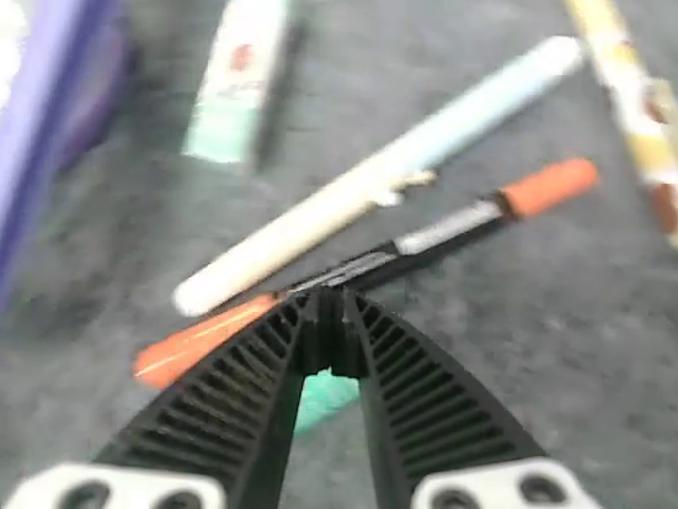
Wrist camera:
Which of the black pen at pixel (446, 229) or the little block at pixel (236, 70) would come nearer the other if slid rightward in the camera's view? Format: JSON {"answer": "the little block"}
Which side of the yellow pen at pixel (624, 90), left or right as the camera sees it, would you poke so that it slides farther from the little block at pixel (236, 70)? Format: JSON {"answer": "left"}
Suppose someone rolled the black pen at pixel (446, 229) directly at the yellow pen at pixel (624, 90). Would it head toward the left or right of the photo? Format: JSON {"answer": "right"}
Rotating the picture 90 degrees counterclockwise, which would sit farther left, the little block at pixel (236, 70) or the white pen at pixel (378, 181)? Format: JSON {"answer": "the little block"}
